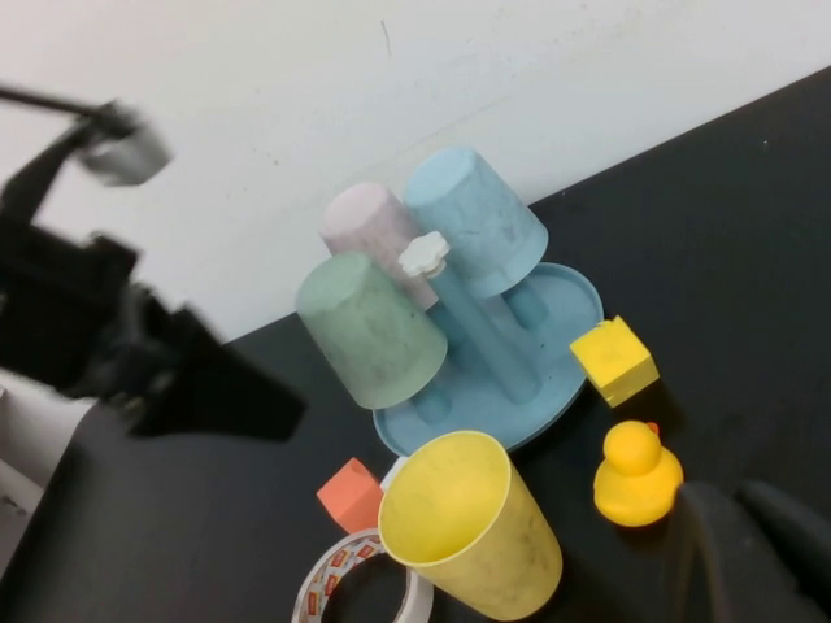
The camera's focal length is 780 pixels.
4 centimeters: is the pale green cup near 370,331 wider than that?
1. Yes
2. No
1
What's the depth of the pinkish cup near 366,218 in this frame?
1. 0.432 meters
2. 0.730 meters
1
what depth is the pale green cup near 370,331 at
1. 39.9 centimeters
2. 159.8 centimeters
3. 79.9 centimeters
1
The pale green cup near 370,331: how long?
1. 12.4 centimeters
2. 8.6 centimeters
2
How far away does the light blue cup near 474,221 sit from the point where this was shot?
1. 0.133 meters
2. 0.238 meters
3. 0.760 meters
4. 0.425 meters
4
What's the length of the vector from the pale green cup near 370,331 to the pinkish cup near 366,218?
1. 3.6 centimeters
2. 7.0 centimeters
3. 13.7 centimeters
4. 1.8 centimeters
2
